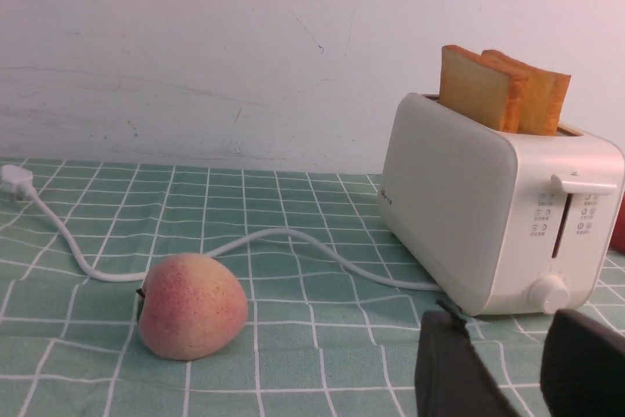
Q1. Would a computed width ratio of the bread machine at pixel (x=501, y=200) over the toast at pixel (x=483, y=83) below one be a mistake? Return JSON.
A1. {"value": "yes"}

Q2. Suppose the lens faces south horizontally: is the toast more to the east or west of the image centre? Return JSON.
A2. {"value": "west"}

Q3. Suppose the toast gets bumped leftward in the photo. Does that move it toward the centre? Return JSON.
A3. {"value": "yes"}

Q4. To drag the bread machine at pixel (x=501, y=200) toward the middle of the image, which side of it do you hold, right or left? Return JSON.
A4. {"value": "left"}

